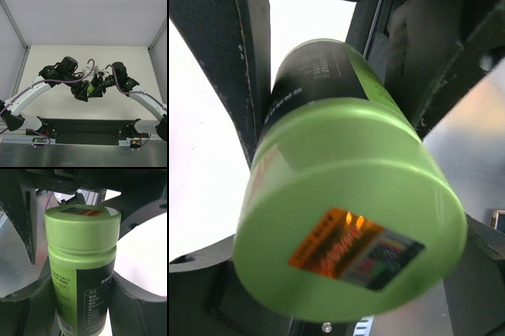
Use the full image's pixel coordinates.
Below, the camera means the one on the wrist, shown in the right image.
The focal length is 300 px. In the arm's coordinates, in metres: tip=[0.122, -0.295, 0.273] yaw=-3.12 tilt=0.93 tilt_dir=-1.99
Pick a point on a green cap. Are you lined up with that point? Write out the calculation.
Green cap: at (357, 233)
Going straight down, the gripper lands at: (270, 170)
Offset right in the image ≈ -0.044 m (measured parallel to the ground, though from here the point appears right of the landing spot)
Offset up in the image ≈ 0.010 m (measured parallel to the ground, though from here the point appears below the landing spot)
Image right, in the arm's axes = (cos(yaw), sin(yaw)) = (cos(-3.12), sin(-3.12)) = (-1.000, -0.022)
Image up, in the arm's axes = (-sin(yaw), cos(yaw)) = (0.022, -1.000)
Move = offset right × image right + offset up × image up = -0.044 × (-1.000, -0.022) + 0.010 × (0.022, -1.000) = (0.044, -0.009) m
New position = tip + move = (0.122, -0.295) + (0.044, -0.009) = (0.166, -0.304) m
Distance to move = √(0.044² + (-0.009)²) = 0.045 m
Lined up (within 0.02 m)? 0.045 ≥ 0.02, so no
